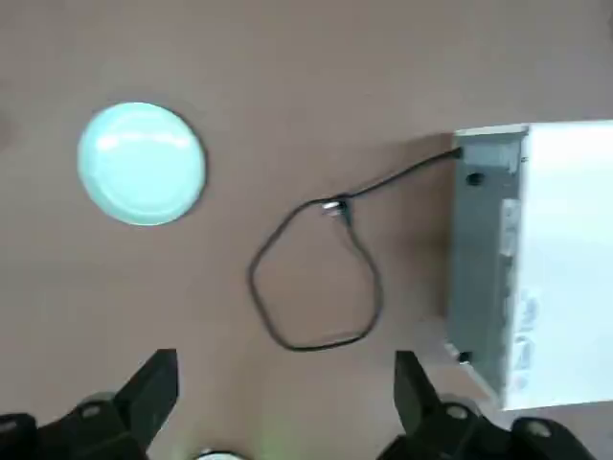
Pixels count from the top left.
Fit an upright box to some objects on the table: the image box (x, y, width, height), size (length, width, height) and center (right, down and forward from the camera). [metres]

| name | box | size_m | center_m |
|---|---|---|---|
| light turquoise round lid | [78, 103, 128, 122] | [0.186, 0.180, 0.016] | [-0.251, -0.099, 0.575] |

